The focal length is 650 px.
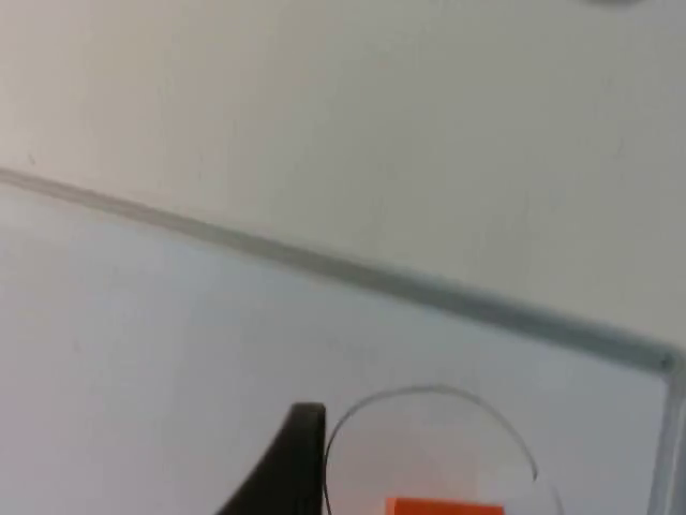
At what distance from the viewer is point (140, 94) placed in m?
0.41

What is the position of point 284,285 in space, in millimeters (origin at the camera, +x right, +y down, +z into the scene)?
(-33, 5, 373)

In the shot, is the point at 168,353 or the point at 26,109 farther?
the point at 26,109

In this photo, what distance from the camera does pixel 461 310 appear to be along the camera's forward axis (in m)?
0.37

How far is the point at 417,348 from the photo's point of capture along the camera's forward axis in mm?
363

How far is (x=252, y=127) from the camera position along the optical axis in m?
0.40

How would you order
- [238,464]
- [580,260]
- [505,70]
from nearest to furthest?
[238,464]
[580,260]
[505,70]

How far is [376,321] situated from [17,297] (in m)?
0.20

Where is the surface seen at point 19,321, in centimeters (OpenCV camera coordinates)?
(-18.1, 2.5, 37.1)

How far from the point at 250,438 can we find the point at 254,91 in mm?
208

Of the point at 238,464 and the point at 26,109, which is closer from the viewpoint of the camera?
the point at 238,464

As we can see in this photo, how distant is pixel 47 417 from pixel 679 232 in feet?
1.21

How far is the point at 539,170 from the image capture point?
39.0 cm

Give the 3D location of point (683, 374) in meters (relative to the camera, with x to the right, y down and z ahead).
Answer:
(0.184, 0.053, 0.355)

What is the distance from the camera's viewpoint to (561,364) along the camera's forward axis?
0.36 metres

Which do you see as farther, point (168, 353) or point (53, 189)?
point (53, 189)

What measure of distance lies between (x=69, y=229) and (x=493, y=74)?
0.887ft

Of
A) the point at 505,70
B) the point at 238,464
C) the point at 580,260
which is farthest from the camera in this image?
the point at 505,70

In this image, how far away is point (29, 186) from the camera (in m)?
0.39

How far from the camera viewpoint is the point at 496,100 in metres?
0.40

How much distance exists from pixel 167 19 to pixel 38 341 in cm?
21.3

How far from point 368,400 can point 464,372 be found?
0.181 ft

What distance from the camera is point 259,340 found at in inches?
14.40
